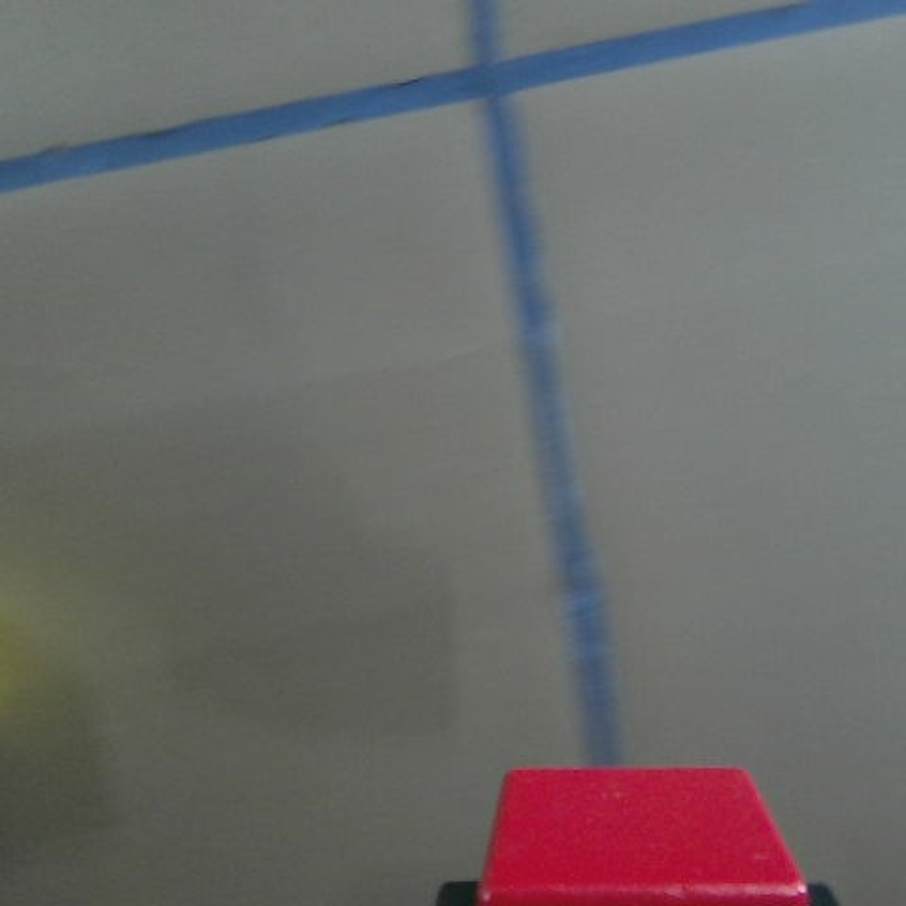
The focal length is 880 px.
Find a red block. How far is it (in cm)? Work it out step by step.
Pixel: (597, 835)
Opposite edges: (493, 837), (780, 837)
Size in pixels = 780 - 493 = 287 px
True size ≈ 4.6 cm
Distance from the camera = focal length · true size / size in pixels = 880 · 4.6 / 287 = 14.1 cm
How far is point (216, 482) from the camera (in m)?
0.26
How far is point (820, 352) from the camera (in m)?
0.28
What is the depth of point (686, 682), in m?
0.27
